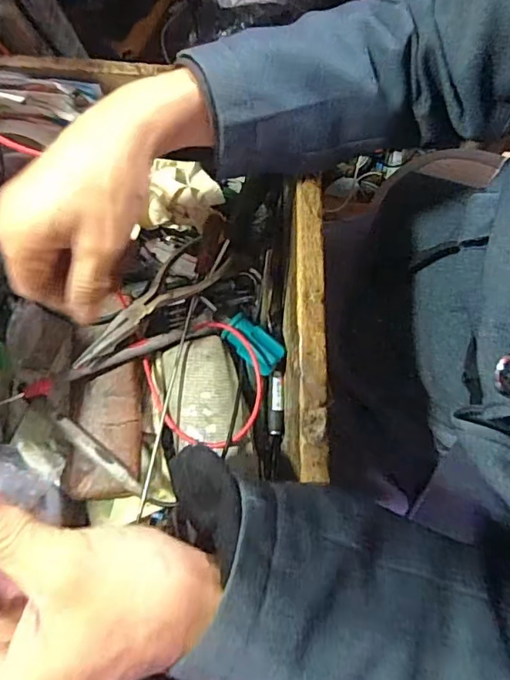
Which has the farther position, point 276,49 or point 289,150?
point 289,150

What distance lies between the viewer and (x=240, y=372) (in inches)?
16.58

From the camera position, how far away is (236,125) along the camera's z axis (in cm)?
28.6

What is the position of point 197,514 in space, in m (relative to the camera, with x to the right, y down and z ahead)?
(-0.035, 0.099, 0.352)

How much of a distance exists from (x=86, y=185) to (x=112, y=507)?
10.19 inches

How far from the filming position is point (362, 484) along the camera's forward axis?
52.1 cm

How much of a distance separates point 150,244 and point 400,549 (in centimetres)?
30.0

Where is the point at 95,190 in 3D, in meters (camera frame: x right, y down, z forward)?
(-0.086, -0.085, 0.264)

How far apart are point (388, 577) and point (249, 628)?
8.9cm

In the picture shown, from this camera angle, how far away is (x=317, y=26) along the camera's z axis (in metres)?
0.30

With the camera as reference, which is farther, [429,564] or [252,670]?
[429,564]

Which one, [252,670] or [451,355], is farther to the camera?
[451,355]

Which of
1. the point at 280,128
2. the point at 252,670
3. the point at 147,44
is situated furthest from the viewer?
the point at 147,44

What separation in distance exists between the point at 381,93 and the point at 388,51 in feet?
0.09

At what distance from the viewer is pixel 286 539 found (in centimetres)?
28.8

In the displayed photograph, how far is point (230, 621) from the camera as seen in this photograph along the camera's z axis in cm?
25.8

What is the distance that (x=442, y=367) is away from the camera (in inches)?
18.05

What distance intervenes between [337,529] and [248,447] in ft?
0.37

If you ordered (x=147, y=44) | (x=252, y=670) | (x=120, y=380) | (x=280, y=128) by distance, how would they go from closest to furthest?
(x=252, y=670)
(x=280, y=128)
(x=120, y=380)
(x=147, y=44)

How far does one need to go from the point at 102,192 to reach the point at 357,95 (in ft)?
0.58

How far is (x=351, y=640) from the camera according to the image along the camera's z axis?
0.28m

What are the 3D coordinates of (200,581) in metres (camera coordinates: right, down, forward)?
(-0.024, 0.102, 0.266)

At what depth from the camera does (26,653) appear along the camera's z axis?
238 millimetres
